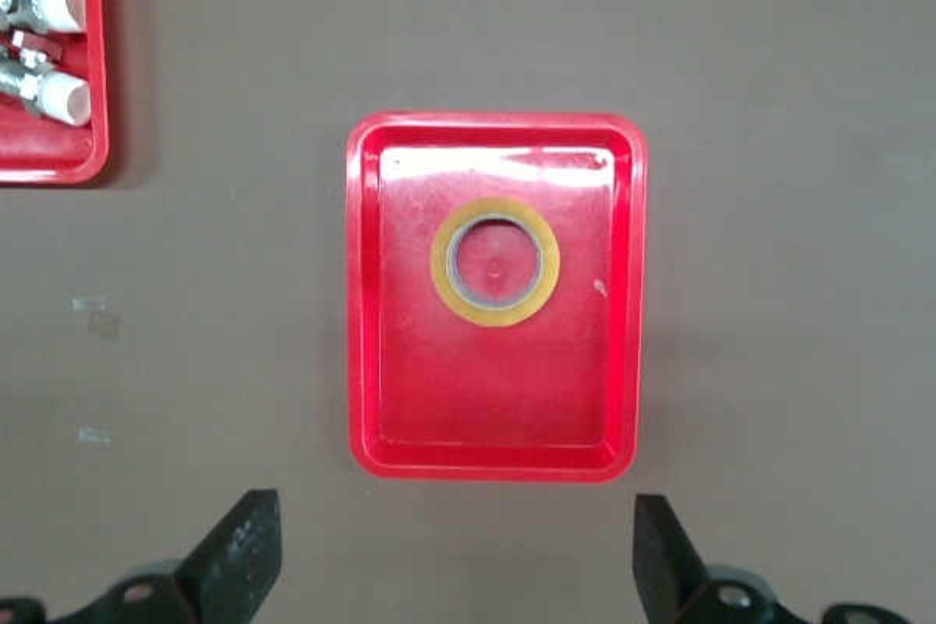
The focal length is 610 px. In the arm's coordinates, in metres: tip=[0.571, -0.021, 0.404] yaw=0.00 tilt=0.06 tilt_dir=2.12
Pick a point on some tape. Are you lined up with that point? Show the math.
Tape: at (490, 314)
Spot straight below the gripper: (501, 324)
Offset right in the picture ~ -0.008 m
Offset up in the picture ~ 0.013 m
Picture right, in the arm's axes = (cos(yaw), sin(yaw)) = (cos(0.00), sin(0.00)) = (1.000, 0.000)
Picture up, in the arm's axes = (-sin(yaw), cos(yaw)) = (0.000, 1.000)
Move = offset right * picture right + offset up * picture up = -0.008 * (1.000, 0.000) + 0.013 * (0.000, 1.000) = (-0.008, 0.013) m
Target = tip + move = (0.571, -0.021) + (-0.008, 0.013) = (0.563, -0.008) m
Length of the move = sqrt((-0.008)**2 + 0.013**2) = 0.015 m
Lined up (within 0.02 m)? 0.015 < 0.02, so yes
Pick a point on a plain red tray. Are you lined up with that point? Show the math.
Plain red tray: at (456, 397)
Spot straight below the gripper: (501, 324)
Offset right in the picture ~ -0.044 m
Offset up in the picture ~ -0.071 m
Picture right, in the arm's axes = (cos(yaw), sin(yaw)) = (cos(0.00), sin(0.00)) = (1.000, 0.000)
Picture up, in the arm's axes = (-sin(yaw), cos(yaw)) = (0.000, 1.000)
Move = offset right * picture right + offset up * picture up = -0.044 * (1.000, 0.000) + (-0.071) * (0.000, 1.000) = (-0.044, -0.071) m
Target = tip + move = (0.571, -0.021) + (-0.044, -0.071) = (0.527, -0.092) m
Length of the move = sqrt((-0.044)**2 + (-0.071)**2) = 0.084 m
Lined up (within 0.02 m)? 0.084 >= 0.02, so no
